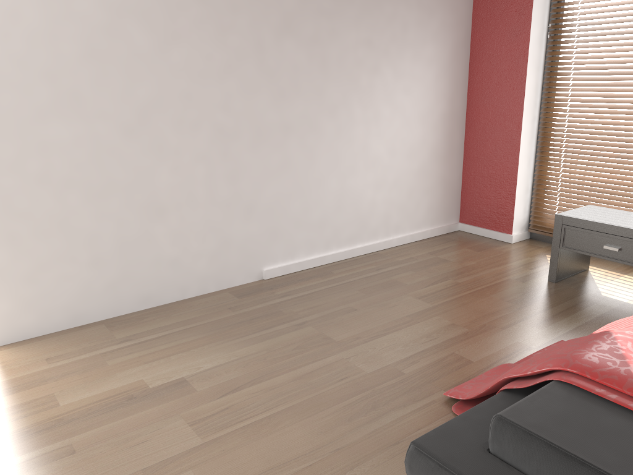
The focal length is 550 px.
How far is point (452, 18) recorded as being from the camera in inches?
157

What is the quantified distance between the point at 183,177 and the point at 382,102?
152cm

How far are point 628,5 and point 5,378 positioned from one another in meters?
4.04

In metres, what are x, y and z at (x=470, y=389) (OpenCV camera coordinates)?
(0.59, 0.58, 2.11)

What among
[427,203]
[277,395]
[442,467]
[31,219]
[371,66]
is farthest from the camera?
[427,203]

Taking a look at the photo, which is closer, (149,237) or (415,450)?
(415,450)

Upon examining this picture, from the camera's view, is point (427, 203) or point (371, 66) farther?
point (427, 203)

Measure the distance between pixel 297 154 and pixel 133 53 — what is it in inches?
44.6

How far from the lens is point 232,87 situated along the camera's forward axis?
3.05 m

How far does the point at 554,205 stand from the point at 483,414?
2713 millimetres

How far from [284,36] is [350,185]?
107 cm

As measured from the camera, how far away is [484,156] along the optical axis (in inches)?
166

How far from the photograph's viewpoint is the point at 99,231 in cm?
278

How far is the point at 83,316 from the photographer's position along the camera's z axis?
2.82 metres

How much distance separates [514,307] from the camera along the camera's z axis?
9.83 feet

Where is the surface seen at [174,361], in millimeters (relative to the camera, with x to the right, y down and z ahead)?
(-637, 555, 2453)

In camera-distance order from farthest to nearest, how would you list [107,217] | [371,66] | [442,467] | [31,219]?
[371,66], [107,217], [31,219], [442,467]

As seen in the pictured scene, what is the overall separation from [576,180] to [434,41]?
55.6 inches

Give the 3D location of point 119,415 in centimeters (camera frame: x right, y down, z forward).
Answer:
(-74, 67, 206)

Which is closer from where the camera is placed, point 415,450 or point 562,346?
point 415,450

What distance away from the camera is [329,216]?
3.68 metres

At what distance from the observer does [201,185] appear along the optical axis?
3.07 meters

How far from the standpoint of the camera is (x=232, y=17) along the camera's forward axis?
2964 millimetres
